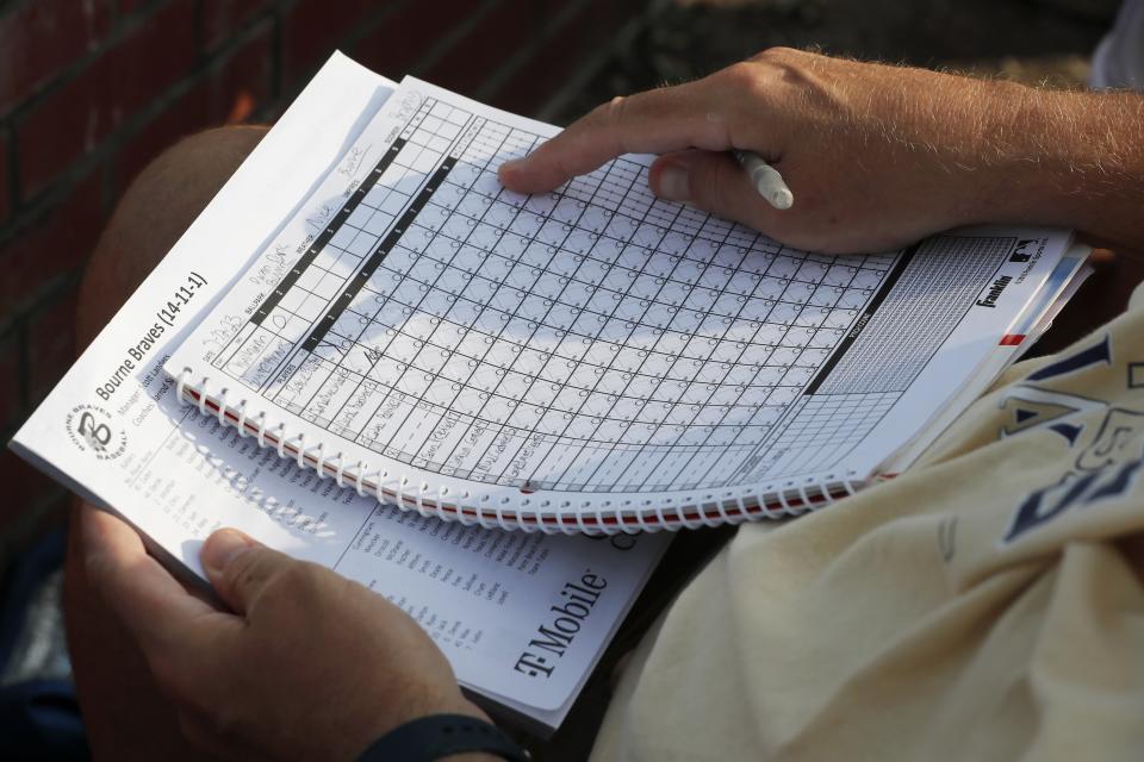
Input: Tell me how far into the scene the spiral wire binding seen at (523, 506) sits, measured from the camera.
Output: Around 0.69 meters.
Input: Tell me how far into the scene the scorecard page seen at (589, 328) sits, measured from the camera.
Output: Around 0.74 meters.
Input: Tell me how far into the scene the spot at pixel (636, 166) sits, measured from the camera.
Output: Around 0.81 meters.
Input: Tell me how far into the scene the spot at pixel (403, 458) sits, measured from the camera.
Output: Around 0.71 meters.
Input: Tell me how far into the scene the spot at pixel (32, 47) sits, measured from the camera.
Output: Around 0.96 meters.
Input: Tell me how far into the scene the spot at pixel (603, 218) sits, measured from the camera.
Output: Around 0.79 meters.
